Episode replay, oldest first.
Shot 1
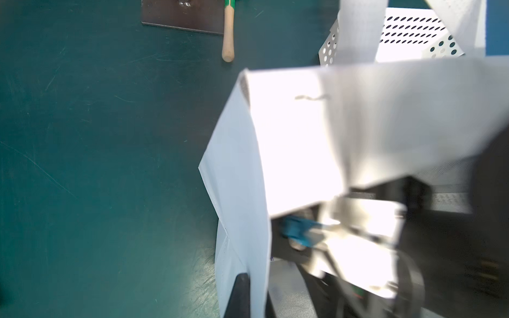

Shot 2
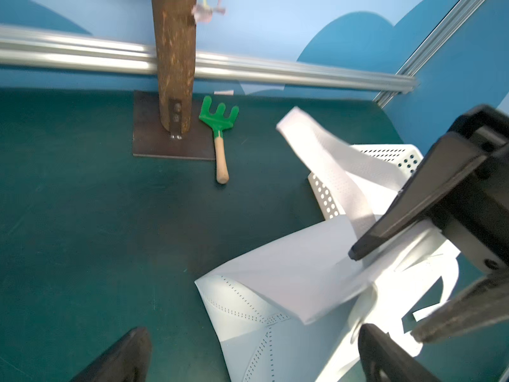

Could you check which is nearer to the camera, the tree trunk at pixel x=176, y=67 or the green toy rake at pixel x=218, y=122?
The tree trunk.
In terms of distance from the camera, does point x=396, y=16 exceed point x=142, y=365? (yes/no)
Yes.
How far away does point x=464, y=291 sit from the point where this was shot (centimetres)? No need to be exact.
12 cm.
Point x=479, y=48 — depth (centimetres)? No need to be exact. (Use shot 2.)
57 cm.
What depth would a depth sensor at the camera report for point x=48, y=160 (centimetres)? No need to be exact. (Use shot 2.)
30 cm.
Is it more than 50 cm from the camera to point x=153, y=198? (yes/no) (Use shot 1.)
No.
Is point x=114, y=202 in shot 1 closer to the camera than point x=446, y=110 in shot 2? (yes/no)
Yes.
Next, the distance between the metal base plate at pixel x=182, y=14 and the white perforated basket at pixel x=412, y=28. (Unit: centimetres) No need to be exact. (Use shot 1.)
43 cm.
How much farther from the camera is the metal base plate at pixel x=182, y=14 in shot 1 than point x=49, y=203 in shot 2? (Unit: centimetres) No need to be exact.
5 cm.
